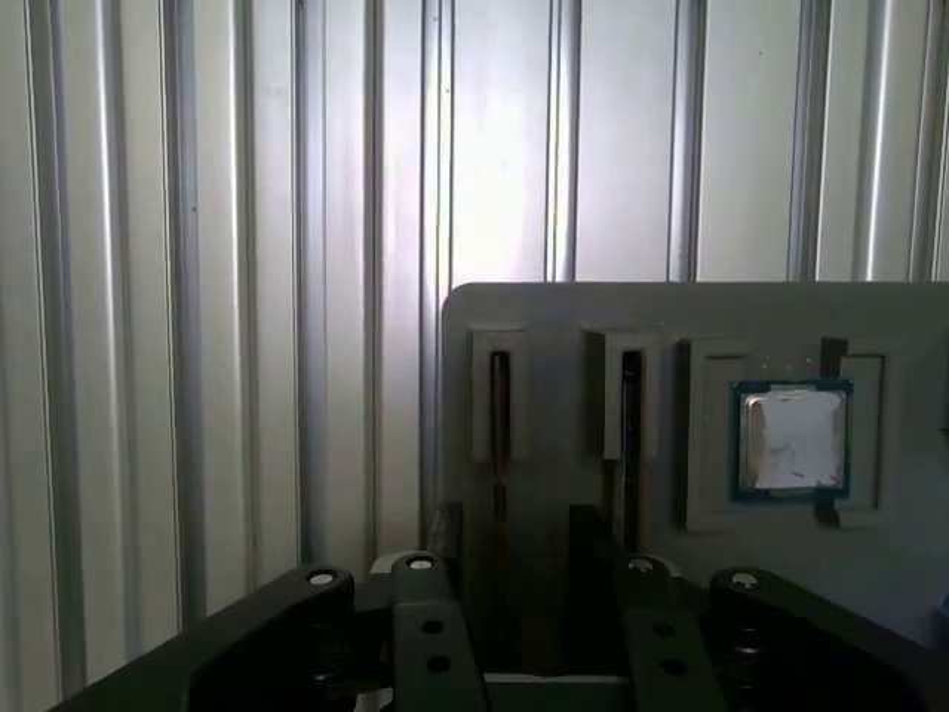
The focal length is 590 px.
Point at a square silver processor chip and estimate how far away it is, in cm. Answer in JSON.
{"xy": [792, 438], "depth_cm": 17.1}
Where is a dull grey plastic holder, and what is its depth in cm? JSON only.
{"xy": [871, 552], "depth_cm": 18.7}
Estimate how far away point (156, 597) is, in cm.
19.2
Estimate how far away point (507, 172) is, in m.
0.183
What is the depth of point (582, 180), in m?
0.183
